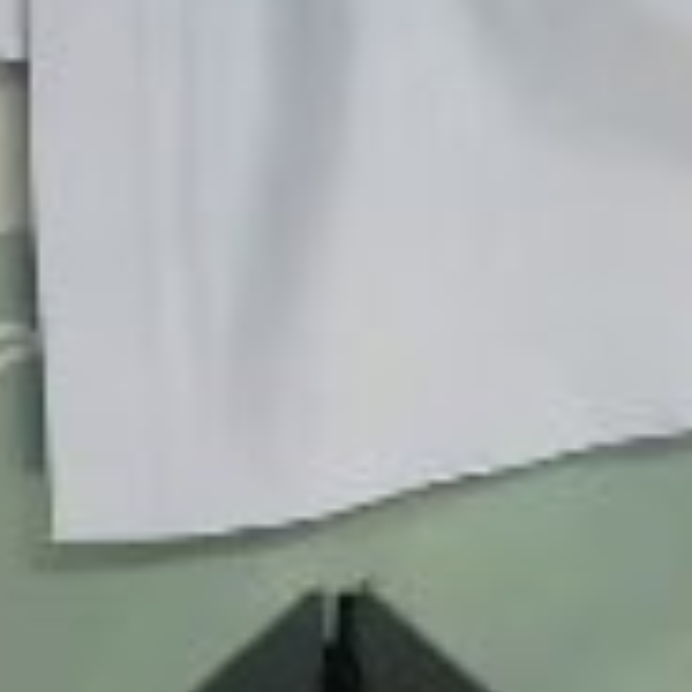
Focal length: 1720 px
(1) What's the distance to the spot at pixel column 409, row 537 from the camera position? Use centimeters. Tell me briefly.
Solution: 28.8 centimetres from the camera.
(2) What's the distance to the spot at pixel column 552, row 605 from the camera position? Use centimeters. Tell me briefly.
Solution: 29.5 centimetres from the camera.
(3) What's the distance to the spot at pixel column 372, row 402 from the camera position? Use centimeters. Tell me briefly.
Solution: 27.9 centimetres from the camera.
(4) What's the distance to the spot at pixel column 665, row 289 from the camera position? Use centimeters. Tell me briefly.
Solution: 28.2 centimetres from the camera.
(5) What's the distance to the spot at pixel column 139, row 582 from the camera position? Use centimeters. Tell me briefly.
Solution: 28.5 centimetres from the camera.
(6) What's the distance to the spot at pixel column 56, row 116 from the camera position? Use centimeters. Tell me briefly.
Solution: 25.8 centimetres from the camera.
